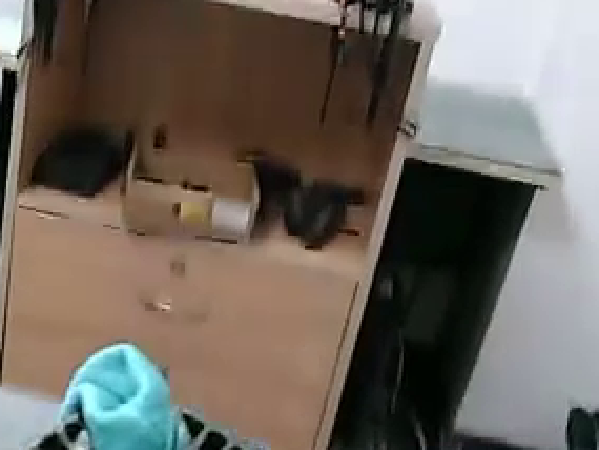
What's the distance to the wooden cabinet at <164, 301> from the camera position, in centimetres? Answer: Approximately 129 cm
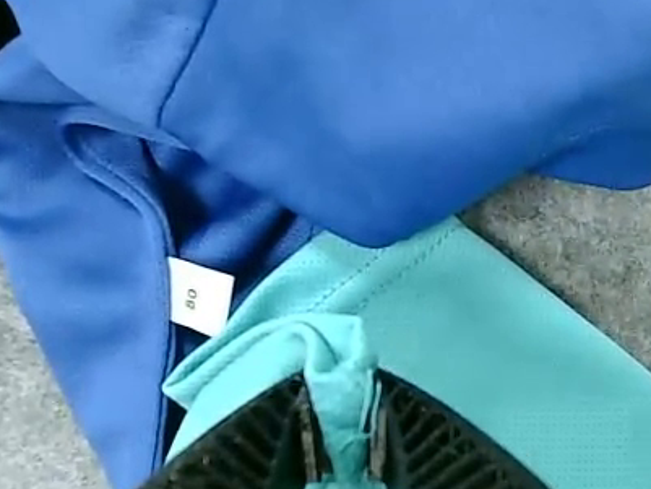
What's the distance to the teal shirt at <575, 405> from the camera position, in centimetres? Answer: Approximately 16 cm
